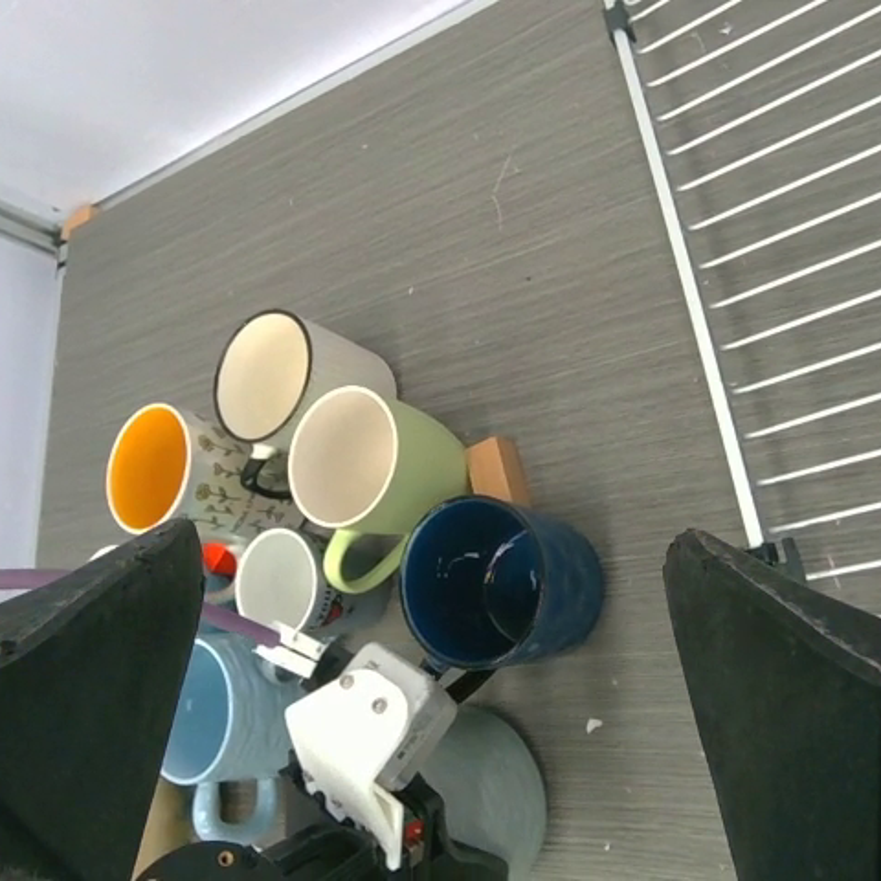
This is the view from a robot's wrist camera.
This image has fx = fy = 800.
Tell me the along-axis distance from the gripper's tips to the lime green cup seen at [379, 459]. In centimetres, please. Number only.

21.6

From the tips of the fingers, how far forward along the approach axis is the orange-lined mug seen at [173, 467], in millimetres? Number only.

256

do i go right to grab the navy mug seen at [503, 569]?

yes

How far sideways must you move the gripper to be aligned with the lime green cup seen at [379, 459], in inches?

1.4 to the left

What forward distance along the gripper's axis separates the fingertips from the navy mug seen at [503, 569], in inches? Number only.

6.6

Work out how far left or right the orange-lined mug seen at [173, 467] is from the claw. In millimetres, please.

183 to the left

